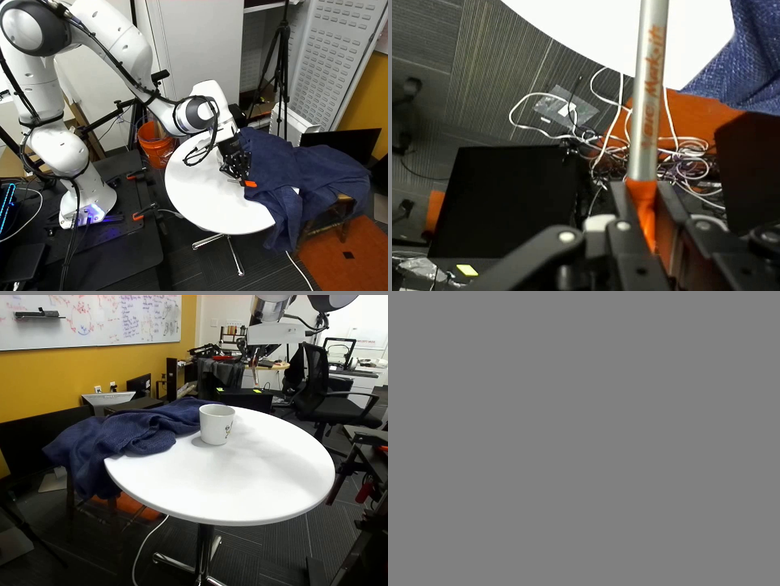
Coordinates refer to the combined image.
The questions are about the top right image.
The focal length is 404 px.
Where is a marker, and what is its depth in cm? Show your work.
Position in the image: (650, 86)
Edges: (632, 108), (659, 110)
Size in the image = √((659 - 632)² + (110 - 108)²) = 27 px
True size ≈ 1.0 cm
Depth = focal length · true size / size in the image = 404 · 1.0 / 27 = 15.0 cm
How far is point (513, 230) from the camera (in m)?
1.546
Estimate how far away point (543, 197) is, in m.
1.617
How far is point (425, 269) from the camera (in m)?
3.366
